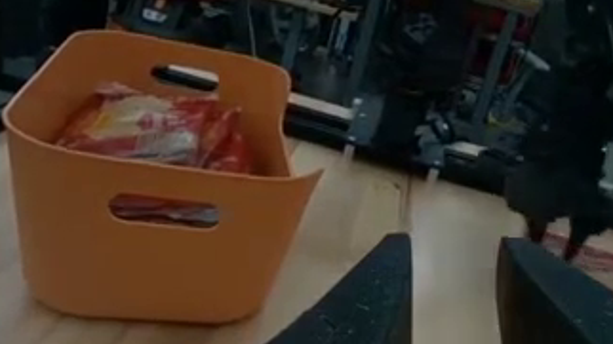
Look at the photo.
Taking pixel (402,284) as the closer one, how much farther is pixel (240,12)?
about 324.5 cm
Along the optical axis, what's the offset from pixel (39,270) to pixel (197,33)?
about 295.9 cm
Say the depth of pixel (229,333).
about 42.1 cm
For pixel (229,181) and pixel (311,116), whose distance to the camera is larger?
pixel (311,116)
